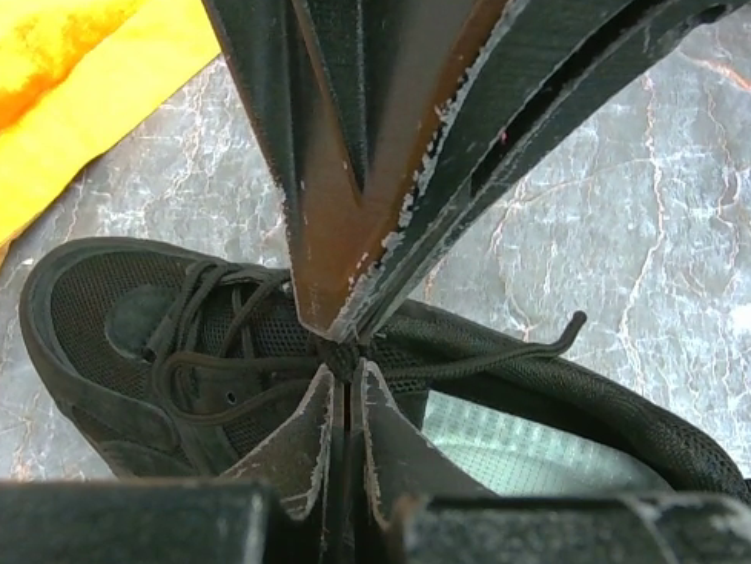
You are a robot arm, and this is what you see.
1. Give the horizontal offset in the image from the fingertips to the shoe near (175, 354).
5.8 cm to the left
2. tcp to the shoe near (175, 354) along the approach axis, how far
~3.3 cm
